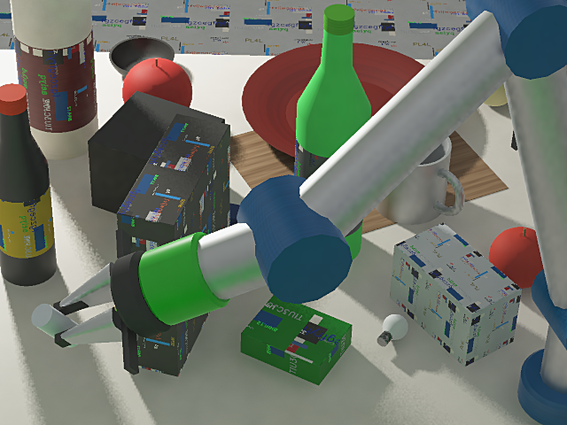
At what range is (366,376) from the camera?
1616 millimetres

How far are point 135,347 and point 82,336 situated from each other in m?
0.047

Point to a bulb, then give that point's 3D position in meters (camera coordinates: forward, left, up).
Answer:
(392, 329), at (1.639, -0.111, -0.119)

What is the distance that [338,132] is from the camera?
162.0cm

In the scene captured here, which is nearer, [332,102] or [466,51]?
[466,51]

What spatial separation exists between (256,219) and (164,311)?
105 mm

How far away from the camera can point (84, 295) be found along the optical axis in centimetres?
129.2

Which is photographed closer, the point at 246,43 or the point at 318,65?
the point at 318,65

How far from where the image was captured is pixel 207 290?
4.040 feet

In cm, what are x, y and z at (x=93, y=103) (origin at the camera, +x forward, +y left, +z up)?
(185.3, 21.8, 12.6)

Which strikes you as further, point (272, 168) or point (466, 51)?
point (272, 168)

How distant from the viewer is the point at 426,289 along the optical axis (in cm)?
163.6

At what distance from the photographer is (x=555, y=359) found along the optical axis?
60.48 inches

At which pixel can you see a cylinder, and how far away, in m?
[51,320], 1.284 m

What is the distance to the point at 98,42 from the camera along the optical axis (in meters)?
3.471

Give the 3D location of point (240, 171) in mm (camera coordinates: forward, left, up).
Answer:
(1860, 50, 47)

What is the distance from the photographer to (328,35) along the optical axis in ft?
5.179

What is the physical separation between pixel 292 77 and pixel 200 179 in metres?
0.481

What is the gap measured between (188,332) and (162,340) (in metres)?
0.038
